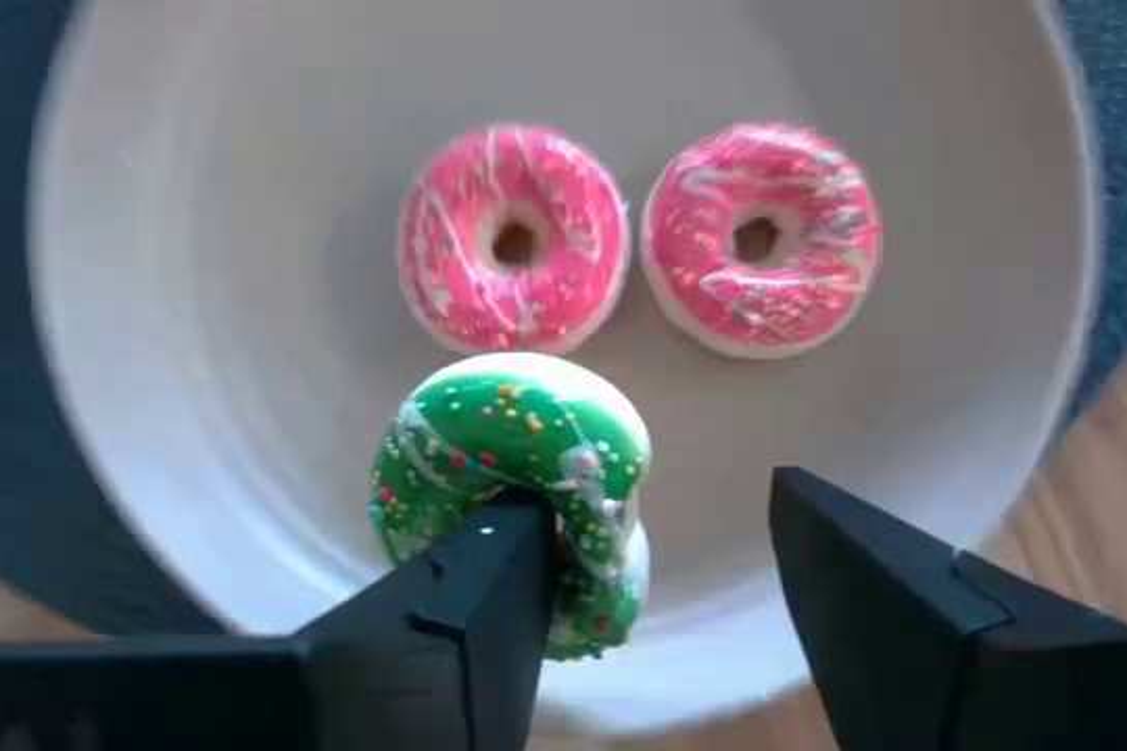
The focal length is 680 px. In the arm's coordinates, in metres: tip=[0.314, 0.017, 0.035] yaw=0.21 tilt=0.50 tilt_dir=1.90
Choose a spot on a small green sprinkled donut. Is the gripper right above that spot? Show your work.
Small green sprinkled donut: pixel (512, 420)
Where the gripper would land: (670, 485)
Gap right in the image: about -0.022 m
Gap up in the image: about 0.010 m
Image right, in the arm's axes = (cos(yaw), sin(yaw)) = (cos(0.21), sin(0.21)) = (0.978, 0.208)
Image up, in the arm's axes = (-sin(yaw), cos(yaw)) = (-0.208, 0.978)
Move = gap right * image right + gap up * image up = -0.022 * (0.978, 0.208) + 0.010 * (-0.208, 0.978) = (-0.024, 0.005) m
New position = tip + move = (0.314, 0.017) + (-0.024, 0.005) = (0.290, 0.022) m
Length of the move = sqrt((-0.024)^2 + 0.005^2) = 0.025 m
Lined up (within 0.02 m)? 0.025 >= 0.02, so no
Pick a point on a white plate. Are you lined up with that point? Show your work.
White plate: pixel (253, 113)
Where the gripper would land: (670, 485)
Gap right in the image: about -0.094 m
Gap up in the image: about 0.083 m
Image right, in the arm's axes = (cos(yaw), sin(yaw)) = (cos(0.21), sin(0.21)) = (0.978, 0.208)
Image up, in the arm's axes = (-sin(yaw), cos(yaw)) = (-0.208, 0.978)
Move = gap right * image right + gap up * image up = -0.094 * (0.978, 0.208) + 0.083 * (-0.208, 0.978) = (-0.109, 0.062) m
New position = tip + move = (0.314, 0.017) + (-0.109, 0.062) = (0.205, 0.079) m
Length of the move = sqrt((-0.109)^2 + 0.062^2) = 0.125 m
Lined up (within 0.02 m)? 0.125 >= 0.02, so no
